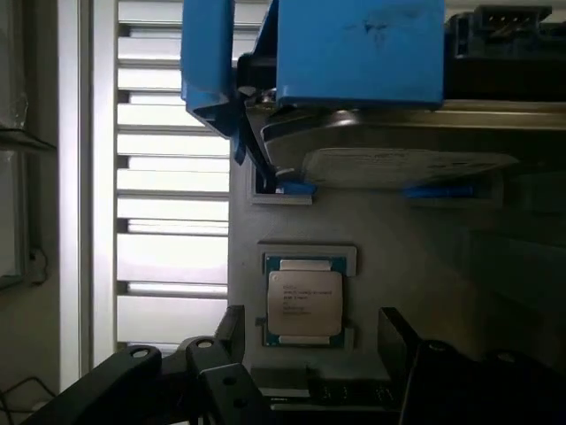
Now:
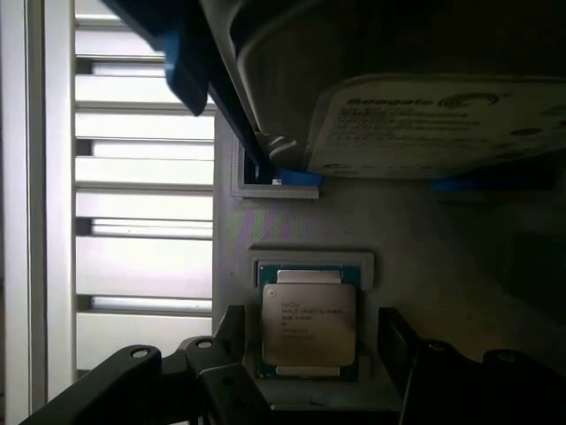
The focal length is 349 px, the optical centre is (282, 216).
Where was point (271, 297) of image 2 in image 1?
[275, 281]
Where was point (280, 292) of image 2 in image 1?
[282, 277]
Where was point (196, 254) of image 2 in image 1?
[215, 248]
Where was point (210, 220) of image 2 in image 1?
[226, 220]
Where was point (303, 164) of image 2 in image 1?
[300, 179]
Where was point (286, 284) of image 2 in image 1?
[287, 271]
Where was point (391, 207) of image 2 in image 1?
[370, 210]
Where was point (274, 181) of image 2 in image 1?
[277, 190]
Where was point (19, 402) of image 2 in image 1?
[70, 368]
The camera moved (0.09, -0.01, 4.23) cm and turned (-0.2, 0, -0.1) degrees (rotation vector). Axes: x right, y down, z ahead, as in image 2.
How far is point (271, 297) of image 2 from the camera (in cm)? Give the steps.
Match in image 1: (275, 281)
Lens distortion: small
Without the rotation = (275, 281) rotated by (0.2, 0, 0.1) degrees = (275, 280)
Disparity in y = 280 − 297 = -17 px
Pixels from centre = 280 − 216 = 64 px
Depth = (focal length × move down − pixels from centre × move ahead) ÷ disparity = (349 × (-0.01) − 64 × 4.23) ÷ (-17) = (-3.49 − 270.72) ÷ (-17) = -274.21 ÷ (-17) = 16.1 cm
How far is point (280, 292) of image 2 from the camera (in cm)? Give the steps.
Match in image 1: (282, 277)
Lens distortion: small
Without the rotation = (282, 277) rotated by (0.2, 0, 0.1) degrees = (282, 276)
Disparity in y = 276 − 292 = -16 px
Pixels from centre = 276 − 216 = 60 px
Depth = (focal length × move down − pixels from centre × move ahead) ÷ disparity = (349 × (-0.01) − 60 × 4.23) ÷ (-16) = (-3.49 − 253.8) ÷ (-16) = -257.29 ÷ (-16) = 16.1 cm
